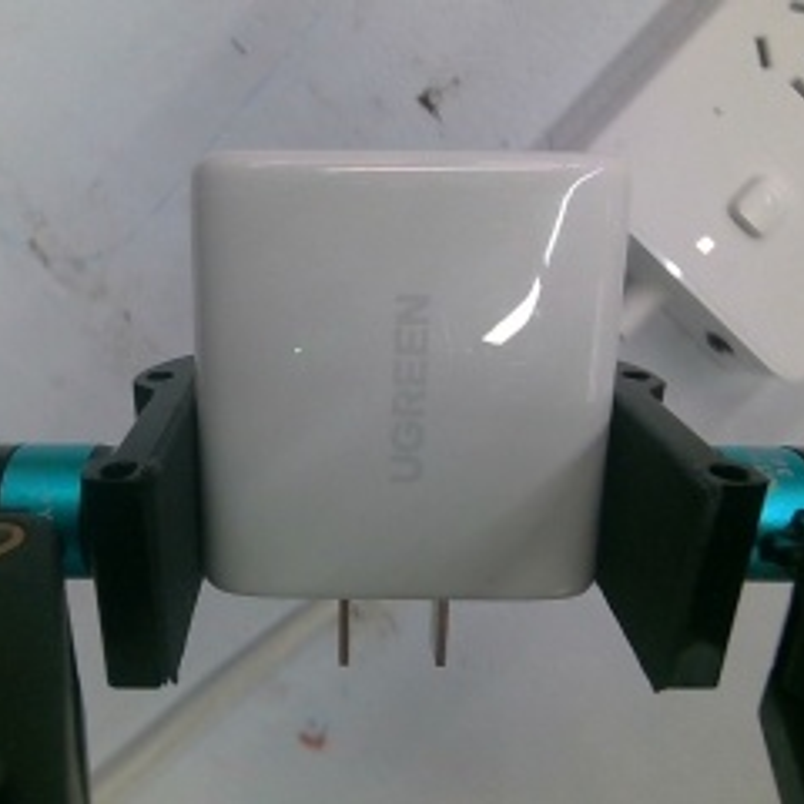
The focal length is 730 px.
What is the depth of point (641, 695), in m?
0.237
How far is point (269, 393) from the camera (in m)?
0.088
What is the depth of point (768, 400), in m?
0.221
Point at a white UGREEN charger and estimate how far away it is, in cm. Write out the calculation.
Location: (410, 273)
Opposite edges: (410, 155), (410, 597)
Apparent span = 597 - 155 = 442 px
Physical span ≈ 5.4 cm
Distance = focal length · physical span / apparent span = 730 · 5.4 / 442 = 8.9 cm
